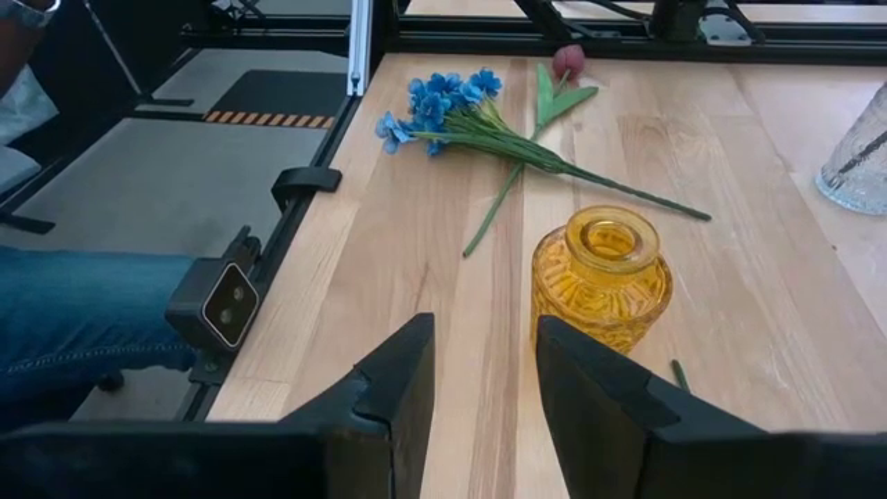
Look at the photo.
Only counting the approach direction, the yellow vase is forward of the fingertip plane by 101 mm.
With respect to the fingers, the yellow vase is located on the right.
